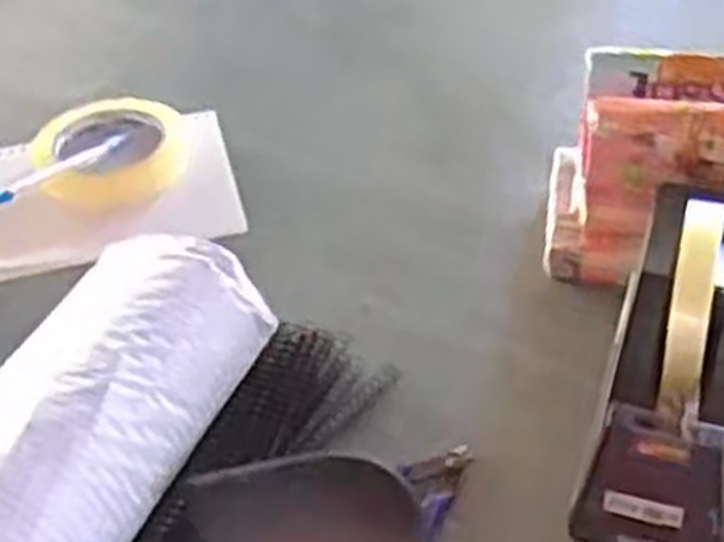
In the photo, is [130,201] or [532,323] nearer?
[532,323]

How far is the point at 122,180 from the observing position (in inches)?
34.49

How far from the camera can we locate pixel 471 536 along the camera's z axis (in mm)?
628

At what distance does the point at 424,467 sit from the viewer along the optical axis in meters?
0.66

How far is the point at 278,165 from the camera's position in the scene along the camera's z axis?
2.928 ft

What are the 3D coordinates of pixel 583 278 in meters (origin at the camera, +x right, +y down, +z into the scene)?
(0.143, 0.005, 0.774)

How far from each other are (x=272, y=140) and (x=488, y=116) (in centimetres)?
16.7

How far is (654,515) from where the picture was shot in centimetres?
57.9

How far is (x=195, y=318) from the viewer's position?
0.64 metres

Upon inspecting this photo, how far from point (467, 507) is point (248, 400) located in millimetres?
137

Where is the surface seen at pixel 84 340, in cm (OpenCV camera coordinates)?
(-13.8, 3.5, 61.8)

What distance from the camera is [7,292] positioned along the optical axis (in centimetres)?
79.4

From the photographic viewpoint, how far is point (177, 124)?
92.3 centimetres

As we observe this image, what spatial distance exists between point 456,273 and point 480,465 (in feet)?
0.54

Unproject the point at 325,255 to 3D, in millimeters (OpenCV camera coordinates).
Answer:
(-23, -10, 797)

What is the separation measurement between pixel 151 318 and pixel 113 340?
1.01 inches

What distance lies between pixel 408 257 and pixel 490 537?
237mm

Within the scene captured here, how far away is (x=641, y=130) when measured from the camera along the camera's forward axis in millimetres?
724

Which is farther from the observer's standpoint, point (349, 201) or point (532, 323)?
point (349, 201)

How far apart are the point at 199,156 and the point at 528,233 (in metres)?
0.25
